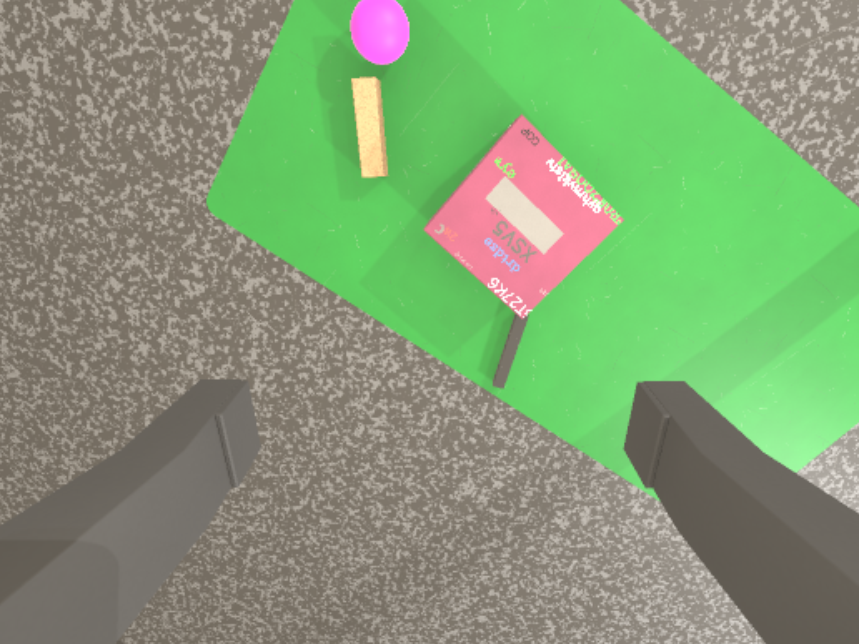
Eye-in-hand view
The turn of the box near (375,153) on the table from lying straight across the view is 87 degrees.
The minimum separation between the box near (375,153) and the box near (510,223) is 51 mm.
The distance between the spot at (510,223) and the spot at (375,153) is 123 mm.
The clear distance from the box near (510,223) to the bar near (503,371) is 11 mm.
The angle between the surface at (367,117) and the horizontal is 0 degrees.
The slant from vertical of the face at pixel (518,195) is 90 degrees.
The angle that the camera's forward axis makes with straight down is 20 degrees.
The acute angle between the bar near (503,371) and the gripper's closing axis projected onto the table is 76 degrees.
